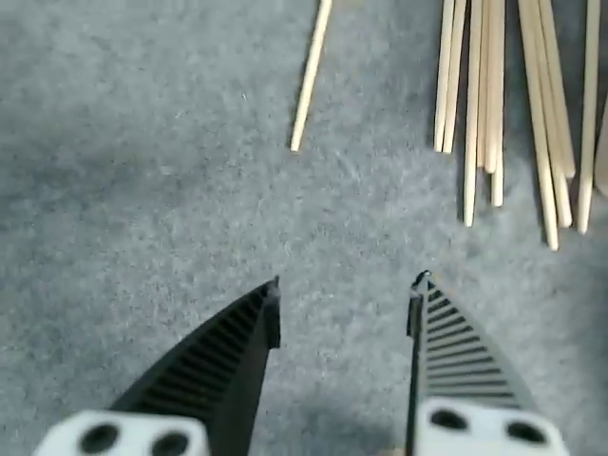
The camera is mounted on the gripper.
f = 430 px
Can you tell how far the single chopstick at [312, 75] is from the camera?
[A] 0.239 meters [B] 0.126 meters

A

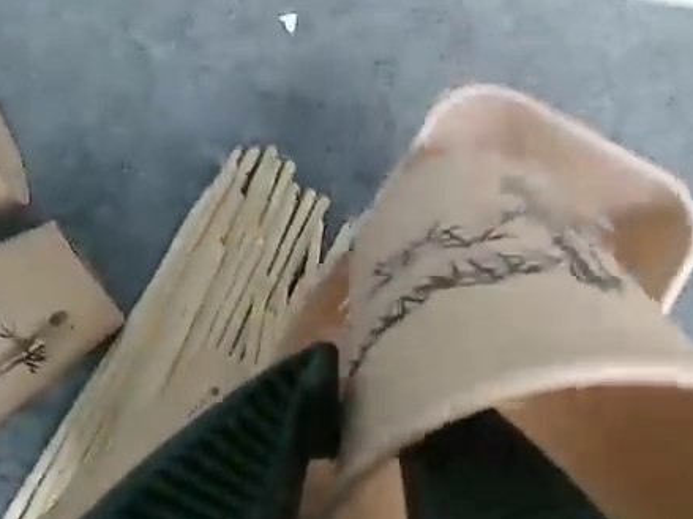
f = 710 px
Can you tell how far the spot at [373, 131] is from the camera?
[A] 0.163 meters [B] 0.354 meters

B

